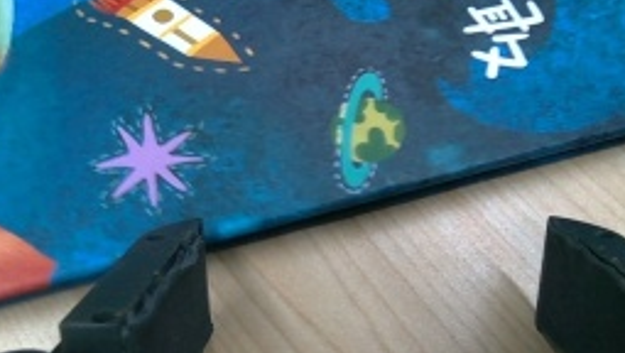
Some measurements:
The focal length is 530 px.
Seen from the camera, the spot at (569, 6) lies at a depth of 13.0 cm.
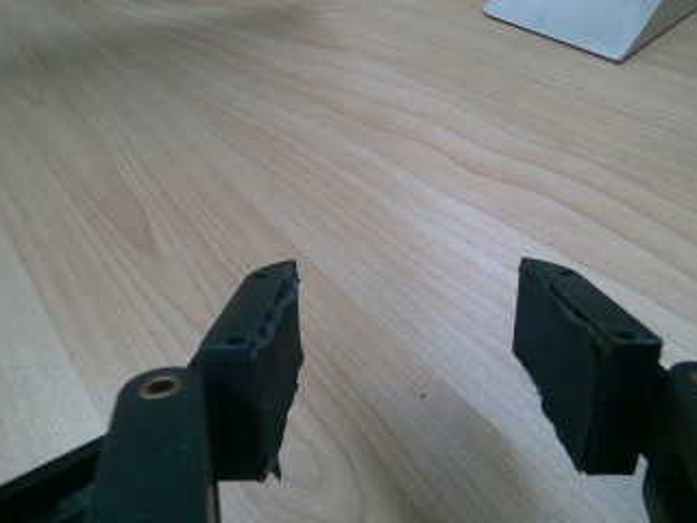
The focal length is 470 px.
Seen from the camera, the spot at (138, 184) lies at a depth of 20.0 cm.
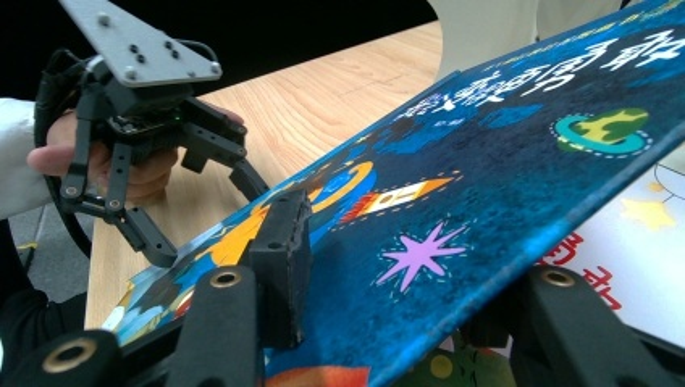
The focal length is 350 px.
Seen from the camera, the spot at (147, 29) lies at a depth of 21.2 cm.
